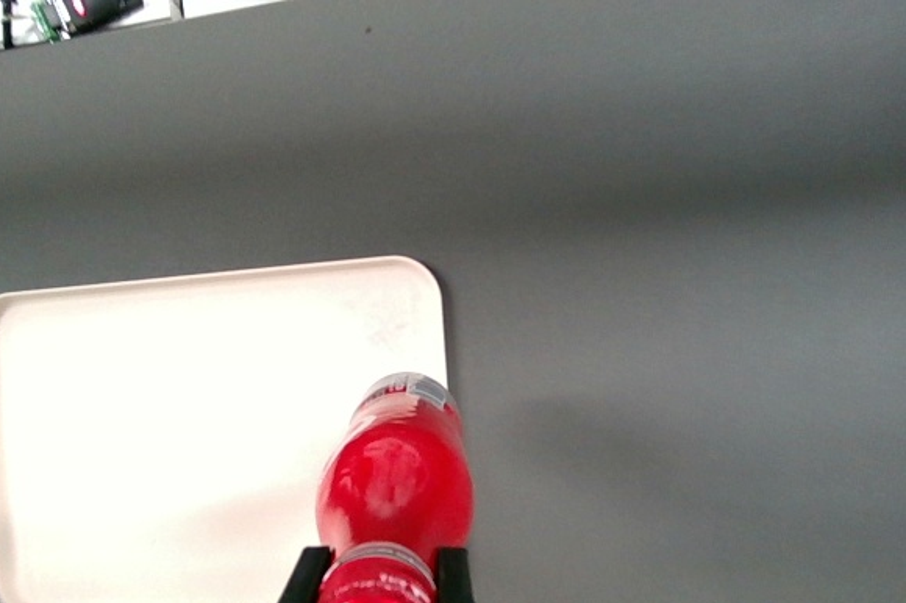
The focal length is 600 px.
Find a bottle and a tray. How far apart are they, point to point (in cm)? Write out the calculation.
Bottle: at (394, 500), depth ≈ 15.8 cm
Tray: at (164, 417), depth ≈ 46.2 cm
Difference across the image ≈ 18.6 cm
Depth difference = 46.2 − 15.8 = 30.4 cm
Straight-line distance = √(difference across the image² + depth difference²) = √(18.6² + 30.4²) = 35.6 cm
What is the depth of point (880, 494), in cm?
40.7
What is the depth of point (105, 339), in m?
0.465
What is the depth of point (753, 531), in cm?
41.7
